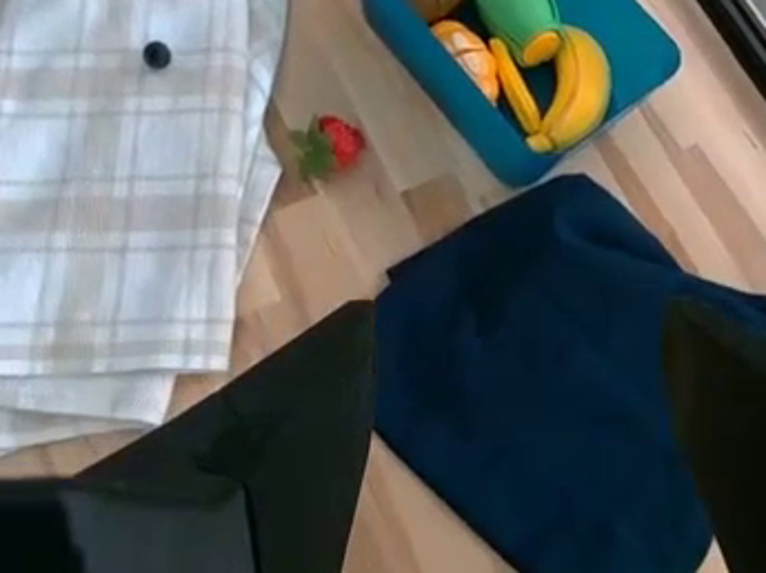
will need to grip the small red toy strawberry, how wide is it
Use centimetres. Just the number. 3.9
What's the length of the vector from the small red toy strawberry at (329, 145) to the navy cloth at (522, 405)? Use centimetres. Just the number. 18.2
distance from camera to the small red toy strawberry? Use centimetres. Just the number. 41.3
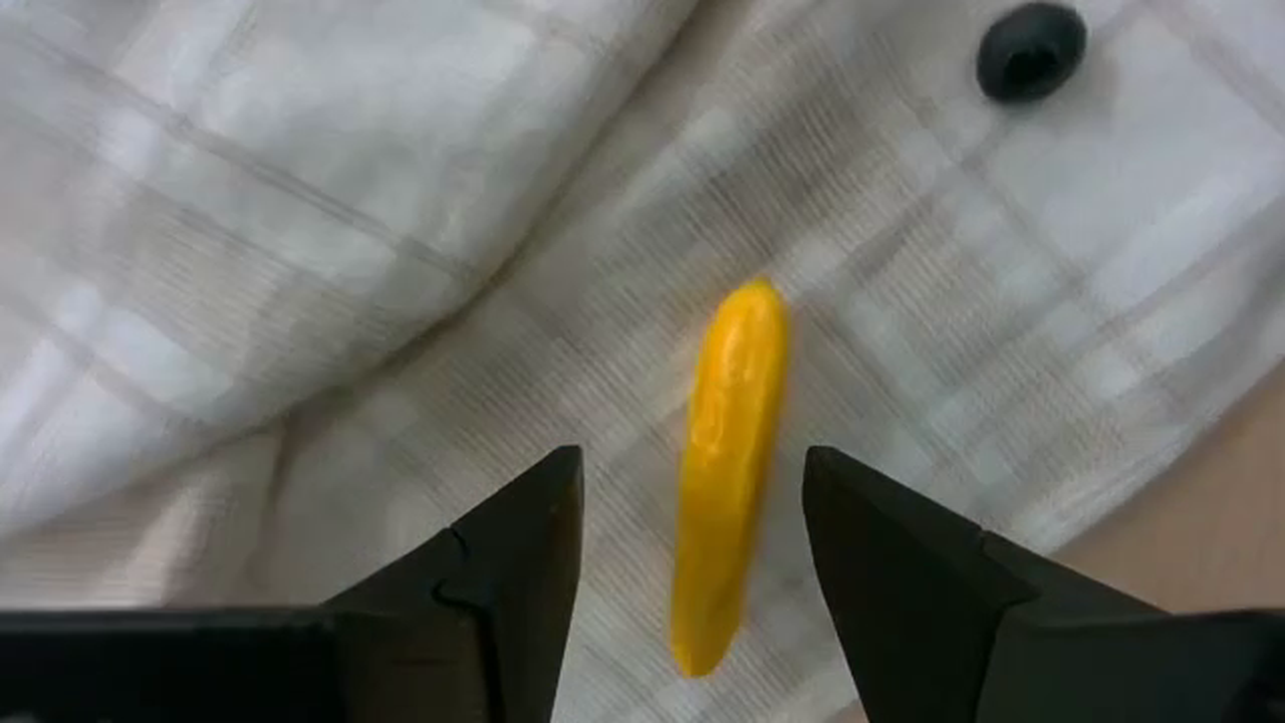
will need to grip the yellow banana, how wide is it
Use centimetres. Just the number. 1.3
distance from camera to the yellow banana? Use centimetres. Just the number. 10.4
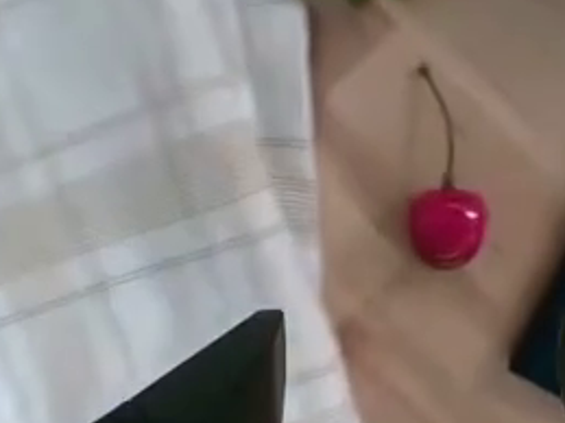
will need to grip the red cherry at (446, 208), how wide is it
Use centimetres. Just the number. 1.9
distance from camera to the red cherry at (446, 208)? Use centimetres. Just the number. 18.2
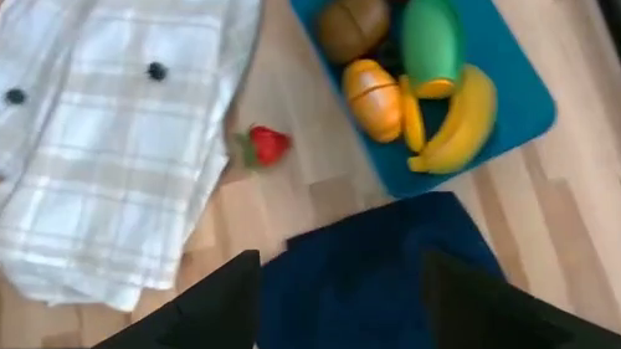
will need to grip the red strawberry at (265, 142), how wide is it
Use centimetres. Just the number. 4.2
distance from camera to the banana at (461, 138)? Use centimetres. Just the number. 30.5
